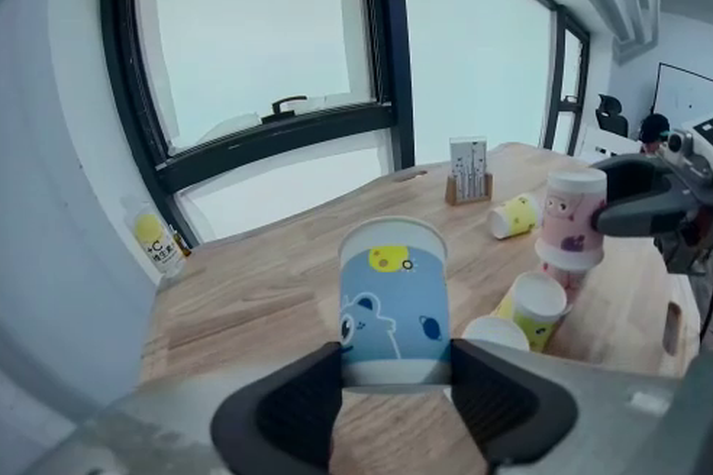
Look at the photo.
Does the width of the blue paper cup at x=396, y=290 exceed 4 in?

nope

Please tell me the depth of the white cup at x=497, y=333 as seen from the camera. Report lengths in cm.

Roughly 15.6 cm from the viewpoint.

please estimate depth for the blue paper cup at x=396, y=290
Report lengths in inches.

Somewhere near 3.8 in.

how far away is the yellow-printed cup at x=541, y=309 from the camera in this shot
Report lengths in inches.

It's about 6.5 in away.

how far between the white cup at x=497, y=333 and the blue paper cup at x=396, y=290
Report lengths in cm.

The distance is about 11.8 cm.

